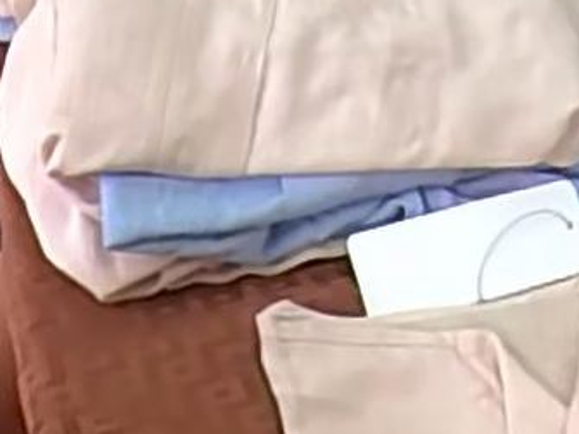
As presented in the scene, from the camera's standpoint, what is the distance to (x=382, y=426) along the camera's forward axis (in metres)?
0.510

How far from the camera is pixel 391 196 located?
1.837 feet

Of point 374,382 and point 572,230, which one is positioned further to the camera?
point 572,230

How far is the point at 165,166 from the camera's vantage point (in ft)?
1.722

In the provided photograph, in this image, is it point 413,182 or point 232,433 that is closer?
point 232,433

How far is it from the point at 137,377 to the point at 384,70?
18.0 cm

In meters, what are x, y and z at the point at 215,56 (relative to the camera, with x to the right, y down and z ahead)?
(-0.034, -0.073, 0.540)

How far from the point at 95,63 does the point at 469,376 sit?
0.705ft

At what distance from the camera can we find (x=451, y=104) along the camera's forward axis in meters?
0.557

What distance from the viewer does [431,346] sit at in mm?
533

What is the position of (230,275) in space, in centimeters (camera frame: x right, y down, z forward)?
(-2.7, 2.7, 55.2)

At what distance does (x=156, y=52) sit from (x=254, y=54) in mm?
45

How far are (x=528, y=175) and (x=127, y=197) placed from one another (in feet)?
0.631

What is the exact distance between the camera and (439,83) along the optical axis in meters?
0.558

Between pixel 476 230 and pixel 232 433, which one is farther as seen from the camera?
pixel 476 230

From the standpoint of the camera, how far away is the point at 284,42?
548 millimetres

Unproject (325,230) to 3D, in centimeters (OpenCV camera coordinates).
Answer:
(1.7, 0.6, 56.0)

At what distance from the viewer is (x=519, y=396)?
1.723 ft

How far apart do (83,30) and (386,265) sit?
0.580ft

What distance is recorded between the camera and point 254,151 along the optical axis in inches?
21.22

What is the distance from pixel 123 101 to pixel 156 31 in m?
0.039
